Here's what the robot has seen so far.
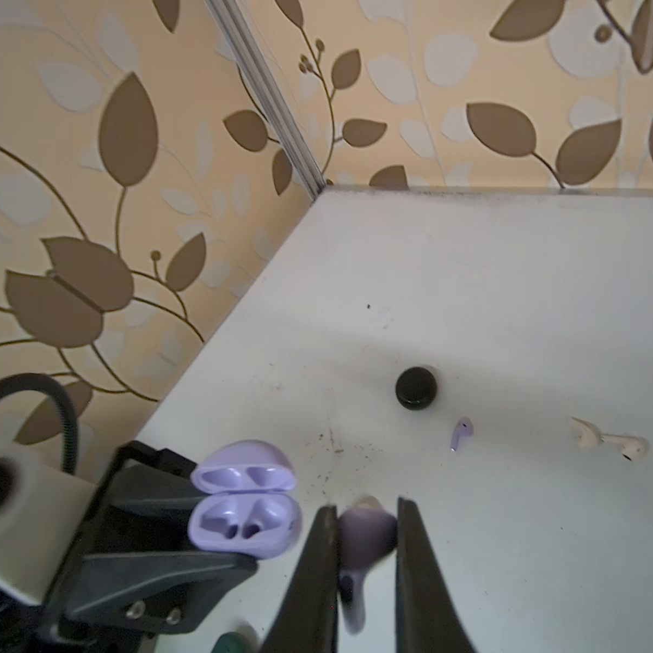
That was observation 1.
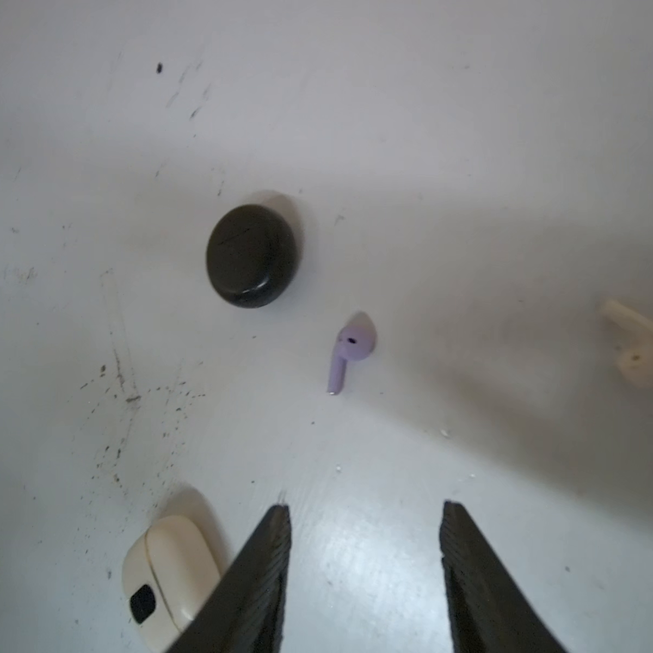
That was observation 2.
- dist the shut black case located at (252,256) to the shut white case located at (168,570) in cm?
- 14.2 cm.
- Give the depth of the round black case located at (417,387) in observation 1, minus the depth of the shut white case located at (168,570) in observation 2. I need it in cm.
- 25.3 cm.
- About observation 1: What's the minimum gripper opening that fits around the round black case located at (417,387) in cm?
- 4.9 cm.
